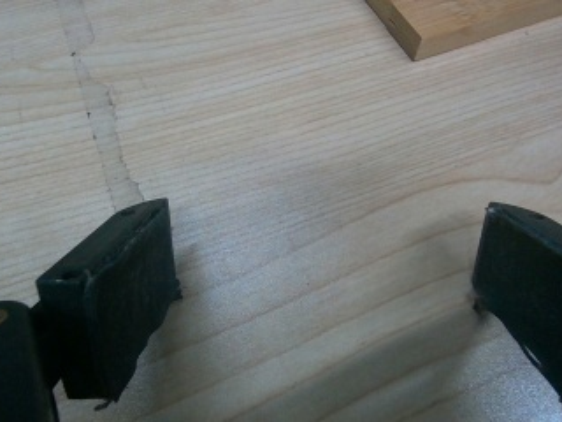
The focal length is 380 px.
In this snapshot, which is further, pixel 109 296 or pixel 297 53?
pixel 297 53

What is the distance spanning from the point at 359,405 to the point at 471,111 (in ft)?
0.32

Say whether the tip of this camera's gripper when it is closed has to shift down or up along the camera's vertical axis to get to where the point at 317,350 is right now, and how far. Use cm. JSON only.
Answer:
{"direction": "down", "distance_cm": 2.6}

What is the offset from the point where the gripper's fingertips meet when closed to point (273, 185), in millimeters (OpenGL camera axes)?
(-15, 15, -1)

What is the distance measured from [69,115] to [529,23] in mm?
171

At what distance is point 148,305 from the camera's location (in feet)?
0.25

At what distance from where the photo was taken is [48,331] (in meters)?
0.06

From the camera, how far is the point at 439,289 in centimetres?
9.9

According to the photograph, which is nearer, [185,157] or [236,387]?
[236,387]

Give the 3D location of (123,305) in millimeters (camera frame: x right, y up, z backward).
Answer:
(-28, -17, -70)

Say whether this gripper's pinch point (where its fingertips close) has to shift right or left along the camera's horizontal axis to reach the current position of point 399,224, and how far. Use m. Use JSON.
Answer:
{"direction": "right", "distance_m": 0.021}

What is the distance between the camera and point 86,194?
0.11 metres

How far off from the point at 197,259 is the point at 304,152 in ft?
0.15

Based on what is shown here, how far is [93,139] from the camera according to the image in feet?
0.40

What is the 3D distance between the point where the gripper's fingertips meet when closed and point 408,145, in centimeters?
4.1

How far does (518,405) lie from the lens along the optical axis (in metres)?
0.09

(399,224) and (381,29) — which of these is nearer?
(399,224)

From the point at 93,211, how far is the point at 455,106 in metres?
0.12

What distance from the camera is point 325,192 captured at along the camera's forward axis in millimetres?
113

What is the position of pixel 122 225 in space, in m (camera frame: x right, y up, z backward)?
(-0.032, -0.003, -0.079)

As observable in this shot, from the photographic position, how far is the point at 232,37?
5.63 inches

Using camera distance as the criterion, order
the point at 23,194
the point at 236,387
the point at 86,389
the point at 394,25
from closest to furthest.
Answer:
the point at 86,389
the point at 236,387
the point at 23,194
the point at 394,25

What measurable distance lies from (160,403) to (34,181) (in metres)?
0.08

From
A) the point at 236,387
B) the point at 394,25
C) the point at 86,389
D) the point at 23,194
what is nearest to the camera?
the point at 86,389

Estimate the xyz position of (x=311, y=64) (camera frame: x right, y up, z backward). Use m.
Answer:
(0.011, 0.053, -0.136)

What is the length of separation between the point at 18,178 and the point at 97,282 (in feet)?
0.25

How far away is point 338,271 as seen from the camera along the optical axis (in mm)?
102
